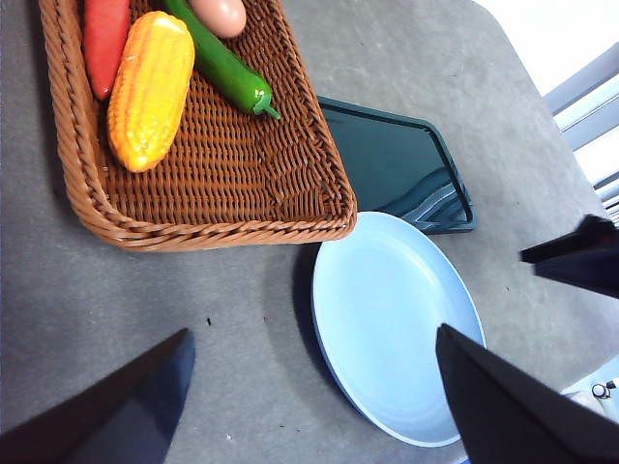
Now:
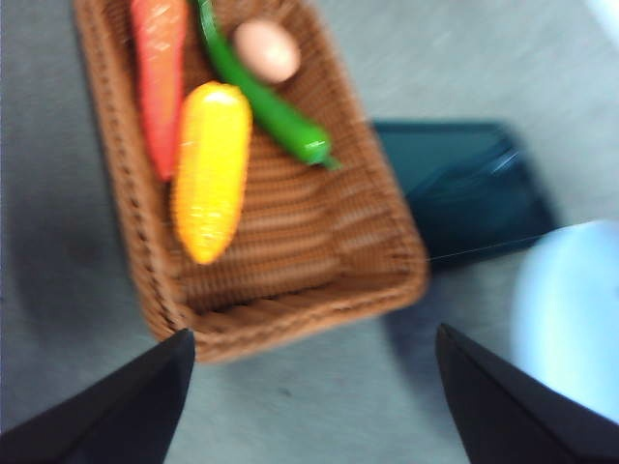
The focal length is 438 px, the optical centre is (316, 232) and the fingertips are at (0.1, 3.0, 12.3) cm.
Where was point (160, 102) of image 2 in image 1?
[106, 20]
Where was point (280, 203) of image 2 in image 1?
[219, 145]
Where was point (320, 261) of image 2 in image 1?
[256, 203]
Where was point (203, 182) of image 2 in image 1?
[143, 90]
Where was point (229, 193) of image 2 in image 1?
[169, 104]
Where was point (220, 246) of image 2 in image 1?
[155, 155]
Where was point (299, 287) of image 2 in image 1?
[233, 220]
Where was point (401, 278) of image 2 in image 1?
[335, 217]
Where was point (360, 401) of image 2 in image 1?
[285, 340]
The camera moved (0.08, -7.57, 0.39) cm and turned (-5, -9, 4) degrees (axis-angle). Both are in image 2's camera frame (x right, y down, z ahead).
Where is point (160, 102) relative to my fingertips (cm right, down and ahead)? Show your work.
Match in image 1: (106, 20)
Lens distortion: small
Without the rotation = (106, 20) rotated by (5, 9, -4) degrees = (163, -1)
Disparity in y = -1 - 102 = -103 px
Pixels from centre = -1 - 232 = -233 px
Depth = (focal length · move down - pixels from centre · move ahead) / disparity = (438 · (-7.57) - (-233) · 0.39) / (-103) = (-3315.66 - (-90.87)) / (-103) = -3224.79 / (-103) = 31.3 cm
Right of the camera = (x - centre x) · depth / focal length = (160 - 316) · 31.3 / 438 = -11.1 cm
Down from the camera = (y - centre y) · depth / focal length = (102 - 232) · 31.3 / 438 = -9.3 cm
Offset = (right, down, depth) - fingertips = (-11.1, -9.3, 31.3) - (0.1, 3.0, 12.3) = (-11.2, -12.3, 19.0) cm
Would the fingertips close on that exact spot? no
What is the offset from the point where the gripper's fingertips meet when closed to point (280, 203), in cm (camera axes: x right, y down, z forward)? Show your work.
Match in image 1: (219, 145)
Lens distortion: small
Without the rotation = (219, 145) rotated by (5, 9, -4) degrees = (281, 112)
Disparity in y = 112 - 203 = -91 px
Pixels from centre = 112 - 232 = -120 px
Depth = (focal length · move down - pixels from centre · move ahead) / disparity = (438 · (-7.57) - (-120) · 0.39) / (-91) = (-3315.66 - (-46.8)) / (-91) = -3268.86 / (-91) = 35.9 cm
Right of the camera = (x - centre x) · depth / focal length = (280 - 316) · 35.9 / 438 = -3.0 cm
Down from the camera = (y - centre y) · depth / focal length = (203 - 232) · 35.9 / 438 = -2.4 cm
Offset = (right, down, depth) - fingertips = (-3.0, -2.4, 35.9) - (0.1, 3.0, 12.3) = (-3.1, -5.4, 23.6) cm
Would the fingertips close on that exact spot? no
